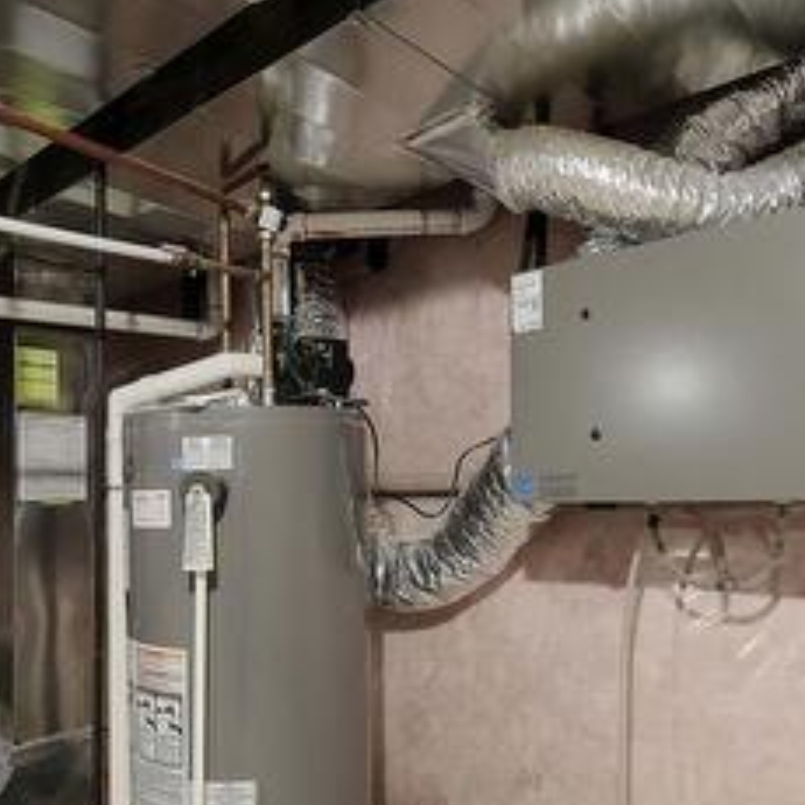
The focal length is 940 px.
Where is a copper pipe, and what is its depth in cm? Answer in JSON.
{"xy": [267, 306], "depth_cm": 213.0}
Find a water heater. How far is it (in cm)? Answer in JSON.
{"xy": [250, 750], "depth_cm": 191.6}
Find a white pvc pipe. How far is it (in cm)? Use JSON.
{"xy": [117, 593], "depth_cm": 208.2}
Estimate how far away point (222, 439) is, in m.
1.89
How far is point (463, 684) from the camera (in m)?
2.64
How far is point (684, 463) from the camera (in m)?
1.85
